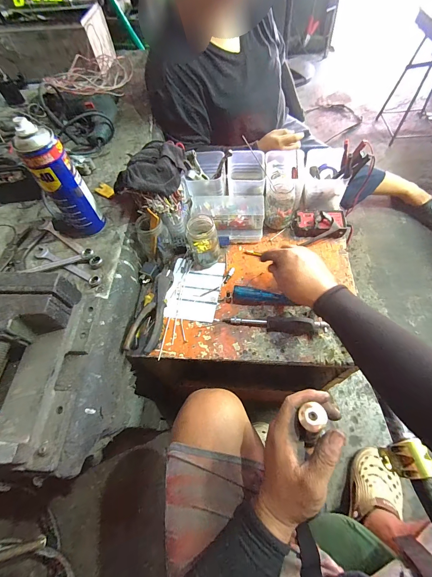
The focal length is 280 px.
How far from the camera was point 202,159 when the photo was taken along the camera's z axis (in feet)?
2.208

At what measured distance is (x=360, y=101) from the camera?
5.536 ft

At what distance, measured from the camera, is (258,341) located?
20.74 inches

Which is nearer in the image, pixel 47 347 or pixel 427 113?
pixel 47 347

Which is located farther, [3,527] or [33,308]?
[3,527]

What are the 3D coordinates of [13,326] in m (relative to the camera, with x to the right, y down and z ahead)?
(-0.286, 0.052, 0.406)

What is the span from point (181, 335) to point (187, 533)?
28.4 cm

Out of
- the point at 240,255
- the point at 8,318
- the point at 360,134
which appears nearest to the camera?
the point at 8,318

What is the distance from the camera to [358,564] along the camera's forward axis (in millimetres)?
485

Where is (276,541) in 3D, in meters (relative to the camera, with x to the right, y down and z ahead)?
(0.069, 0.284, 0.325)

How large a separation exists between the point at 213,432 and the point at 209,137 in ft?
2.485

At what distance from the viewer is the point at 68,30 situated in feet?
2.586

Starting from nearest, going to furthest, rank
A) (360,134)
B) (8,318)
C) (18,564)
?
(8,318)
(18,564)
(360,134)

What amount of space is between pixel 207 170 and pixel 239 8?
40.2 cm

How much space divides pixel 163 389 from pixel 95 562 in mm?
468

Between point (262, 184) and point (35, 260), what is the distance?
1.632ft

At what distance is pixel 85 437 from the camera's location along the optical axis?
1.399 feet

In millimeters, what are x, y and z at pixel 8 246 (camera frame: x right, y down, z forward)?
(-428, -87, 589)

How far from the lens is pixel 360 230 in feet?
3.985

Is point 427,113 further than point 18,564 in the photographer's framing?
Yes

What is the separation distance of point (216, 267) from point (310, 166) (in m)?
0.333

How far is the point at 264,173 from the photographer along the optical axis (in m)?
0.650

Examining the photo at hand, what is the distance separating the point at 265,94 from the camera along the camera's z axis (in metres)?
0.797
